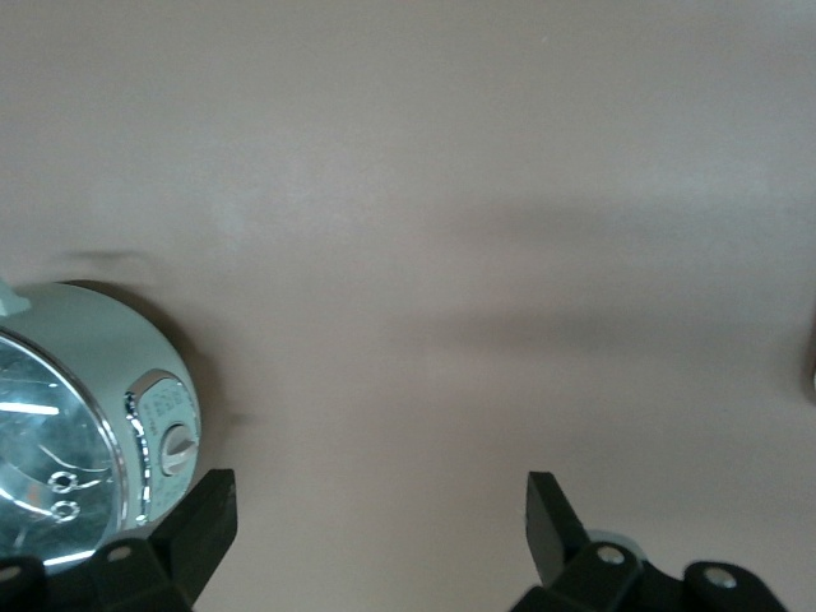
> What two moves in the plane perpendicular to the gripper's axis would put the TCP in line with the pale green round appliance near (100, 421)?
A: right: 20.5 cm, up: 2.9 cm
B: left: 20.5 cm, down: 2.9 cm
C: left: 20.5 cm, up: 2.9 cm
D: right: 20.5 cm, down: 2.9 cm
B: left: 20.5 cm, down: 2.9 cm
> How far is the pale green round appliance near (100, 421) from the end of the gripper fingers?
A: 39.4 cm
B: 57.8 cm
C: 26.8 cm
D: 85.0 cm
C: 26.8 cm
